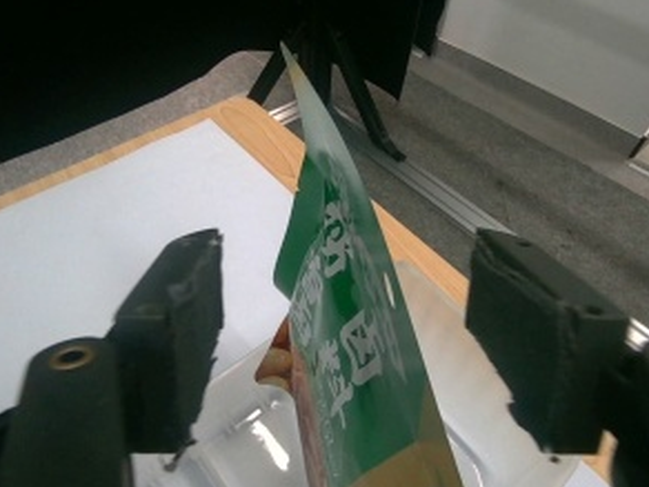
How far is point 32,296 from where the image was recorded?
1.142 ft

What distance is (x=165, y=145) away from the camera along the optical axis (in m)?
0.460

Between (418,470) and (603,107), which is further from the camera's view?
(603,107)

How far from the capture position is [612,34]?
132.2cm

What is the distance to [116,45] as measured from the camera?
3.875ft

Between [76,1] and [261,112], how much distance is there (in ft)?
2.659

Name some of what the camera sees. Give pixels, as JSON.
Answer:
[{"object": "bag", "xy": [358, 394]}]

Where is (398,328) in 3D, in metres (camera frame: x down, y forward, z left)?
(0.018, 0.104, -0.016)

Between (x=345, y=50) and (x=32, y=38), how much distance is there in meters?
0.802

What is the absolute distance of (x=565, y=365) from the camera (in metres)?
0.071

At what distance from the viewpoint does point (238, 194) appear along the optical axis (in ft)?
1.391

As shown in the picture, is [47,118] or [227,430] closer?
[227,430]

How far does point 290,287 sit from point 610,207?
1.369 meters

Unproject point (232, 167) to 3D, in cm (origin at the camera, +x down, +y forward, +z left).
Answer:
(-7.0, 44.5, 8.6)

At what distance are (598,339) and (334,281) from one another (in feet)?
0.280

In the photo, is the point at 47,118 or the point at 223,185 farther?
the point at 47,118

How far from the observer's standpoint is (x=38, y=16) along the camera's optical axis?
100.6 cm

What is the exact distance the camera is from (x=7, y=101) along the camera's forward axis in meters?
1.091
